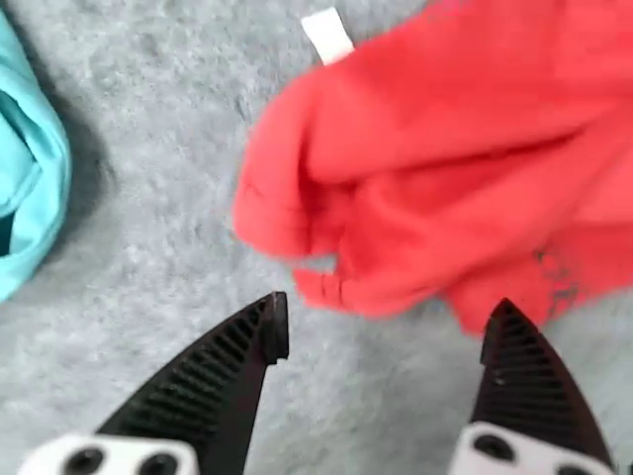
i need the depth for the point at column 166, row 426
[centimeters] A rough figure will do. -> 8cm
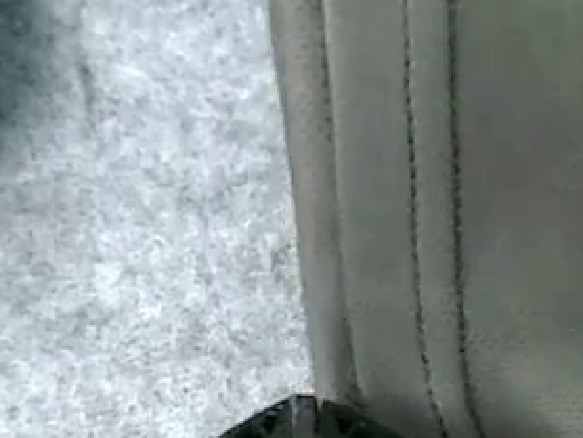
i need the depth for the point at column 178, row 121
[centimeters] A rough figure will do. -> 13cm
